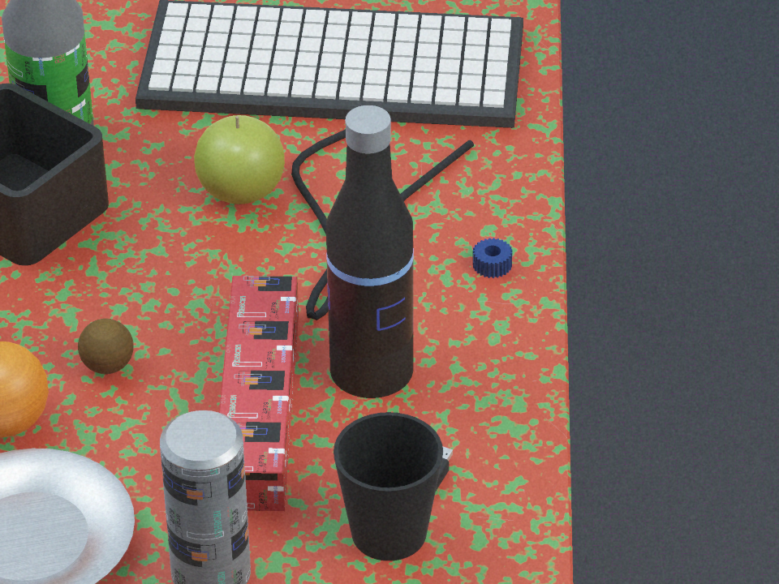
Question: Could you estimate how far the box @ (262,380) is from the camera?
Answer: 1.98 metres

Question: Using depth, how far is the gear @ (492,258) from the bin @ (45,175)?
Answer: 0.34 metres

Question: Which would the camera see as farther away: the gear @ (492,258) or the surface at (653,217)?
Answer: the surface at (653,217)

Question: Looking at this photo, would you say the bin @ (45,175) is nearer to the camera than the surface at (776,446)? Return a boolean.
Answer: true

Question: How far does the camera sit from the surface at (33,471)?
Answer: 1.96 metres

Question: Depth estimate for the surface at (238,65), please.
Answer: 2.28 metres

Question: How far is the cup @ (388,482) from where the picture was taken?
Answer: 1.93 metres

